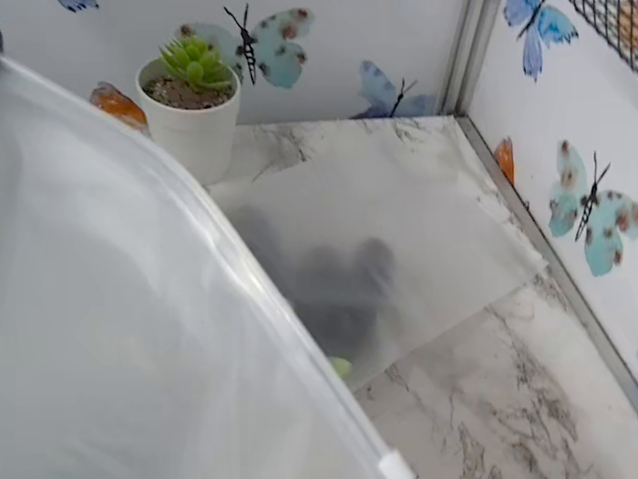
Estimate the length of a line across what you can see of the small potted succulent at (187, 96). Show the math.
Physical span ≈ 10.1 cm
Opposite edges: (152, 61), (232, 140)
Apparent span = sqrt((232 - 152)^2 + (140 - 61)^2) = 112 px
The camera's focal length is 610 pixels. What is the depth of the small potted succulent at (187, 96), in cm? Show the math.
Distance from the camera = focal length * physical span / apparent span = 610 * 10.1 / 112 = 55.0 cm
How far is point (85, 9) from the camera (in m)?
0.607
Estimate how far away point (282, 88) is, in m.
0.739
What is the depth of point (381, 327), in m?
0.546
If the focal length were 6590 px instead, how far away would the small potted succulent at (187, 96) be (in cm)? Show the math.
Distance from the camera = focal length * physical span / apparent span = 6590 * 10.1 / 112 = 594.3 cm
